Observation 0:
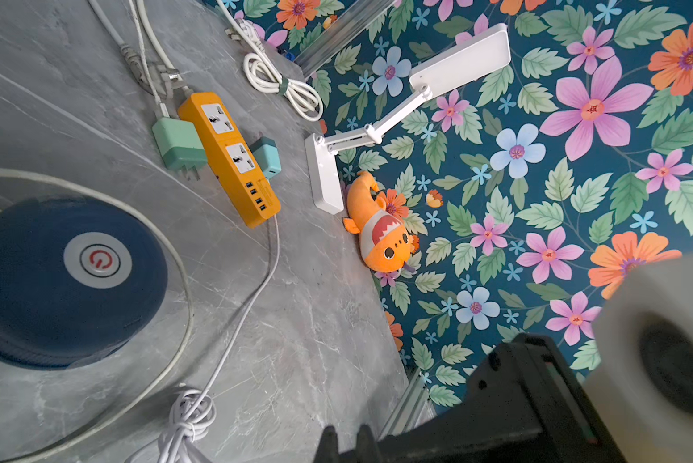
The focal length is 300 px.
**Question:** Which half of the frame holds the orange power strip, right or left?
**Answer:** Left

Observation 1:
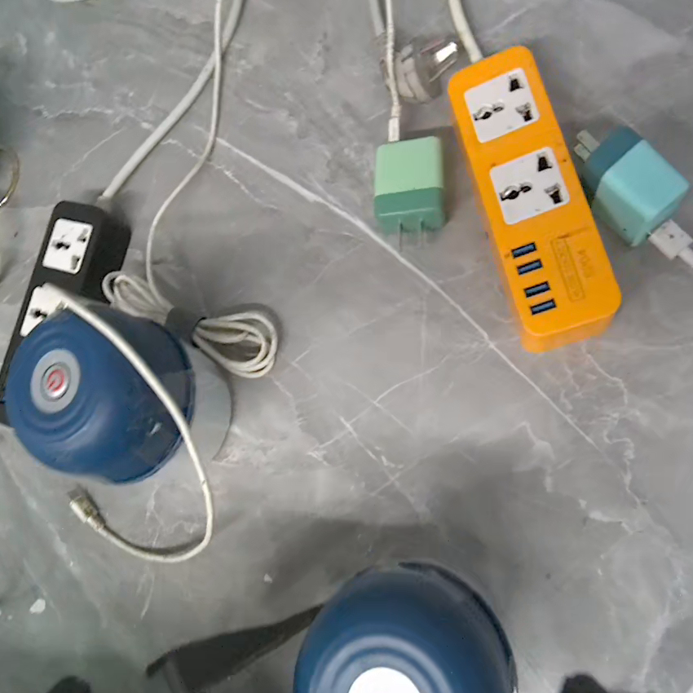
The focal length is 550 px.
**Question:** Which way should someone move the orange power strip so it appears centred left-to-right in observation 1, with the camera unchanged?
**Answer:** Left

